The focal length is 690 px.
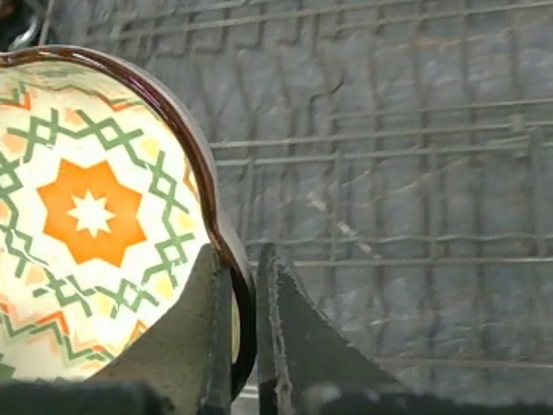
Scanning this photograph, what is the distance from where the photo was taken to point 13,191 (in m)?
0.167

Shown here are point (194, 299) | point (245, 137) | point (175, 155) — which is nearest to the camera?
point (194, 299)

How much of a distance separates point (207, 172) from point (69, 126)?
4.3 centimetres

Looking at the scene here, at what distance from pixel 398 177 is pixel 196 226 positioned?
0.938 ft

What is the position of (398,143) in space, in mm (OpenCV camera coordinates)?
(77, -41, 439)

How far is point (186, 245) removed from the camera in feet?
0.541

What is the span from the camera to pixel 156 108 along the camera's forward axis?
0.451 ft

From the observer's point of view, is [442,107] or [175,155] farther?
[442,107]

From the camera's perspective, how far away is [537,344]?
0.375 meters

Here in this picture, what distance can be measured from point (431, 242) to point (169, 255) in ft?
0.885

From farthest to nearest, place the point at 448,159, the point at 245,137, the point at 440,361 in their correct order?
the point at 245,137
the point at 448,159
the point at 440,361

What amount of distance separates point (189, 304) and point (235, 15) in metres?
0.439

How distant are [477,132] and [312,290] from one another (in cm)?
14.0

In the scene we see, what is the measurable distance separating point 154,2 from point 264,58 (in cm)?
11.7

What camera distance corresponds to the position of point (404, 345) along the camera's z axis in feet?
1.296

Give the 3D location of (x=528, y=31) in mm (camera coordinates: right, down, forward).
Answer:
(160, -113, 438)

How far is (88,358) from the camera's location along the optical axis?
175 millimetres

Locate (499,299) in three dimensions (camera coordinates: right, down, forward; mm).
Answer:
(124, 51, 388)

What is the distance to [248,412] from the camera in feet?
0.286

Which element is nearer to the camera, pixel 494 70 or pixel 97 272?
pixel 97 272

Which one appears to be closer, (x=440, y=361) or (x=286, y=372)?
(x=286, y=372)

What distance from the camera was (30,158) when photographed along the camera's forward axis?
6.43 inches

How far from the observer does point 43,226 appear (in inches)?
6.71
